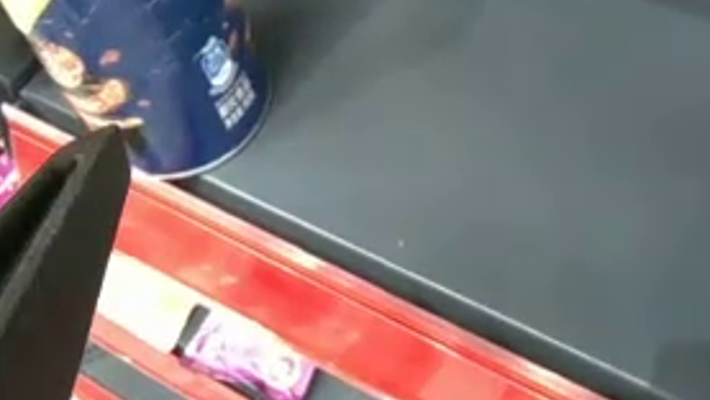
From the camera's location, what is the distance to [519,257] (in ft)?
0.835

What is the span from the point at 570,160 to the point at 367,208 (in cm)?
6.7

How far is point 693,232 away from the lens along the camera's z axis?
251 millimetres

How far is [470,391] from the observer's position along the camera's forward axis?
24.5 cm

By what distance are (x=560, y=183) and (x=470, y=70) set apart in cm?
5.5

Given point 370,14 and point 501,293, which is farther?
point 370,14

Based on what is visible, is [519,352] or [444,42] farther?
[444,42]

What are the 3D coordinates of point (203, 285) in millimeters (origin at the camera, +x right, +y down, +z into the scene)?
(-50, 29, 287)

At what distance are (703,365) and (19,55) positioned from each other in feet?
0.878

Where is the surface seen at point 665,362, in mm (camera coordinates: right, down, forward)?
(86, 45, 232)

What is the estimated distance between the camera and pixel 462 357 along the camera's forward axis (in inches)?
9.63

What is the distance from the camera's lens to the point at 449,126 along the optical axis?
0.283 metres

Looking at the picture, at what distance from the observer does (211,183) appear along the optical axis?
28.4 cm

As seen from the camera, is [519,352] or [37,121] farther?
[37,121]

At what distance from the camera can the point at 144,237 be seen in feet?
0.966

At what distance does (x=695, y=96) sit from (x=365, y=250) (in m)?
0.122

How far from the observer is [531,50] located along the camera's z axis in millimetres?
295

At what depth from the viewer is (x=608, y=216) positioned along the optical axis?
25.8 cm

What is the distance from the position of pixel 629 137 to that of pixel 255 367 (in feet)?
1.522

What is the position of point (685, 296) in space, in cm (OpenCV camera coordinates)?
(9.6, 2.8, 24.1)

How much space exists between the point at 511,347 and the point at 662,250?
5.4 centimetres
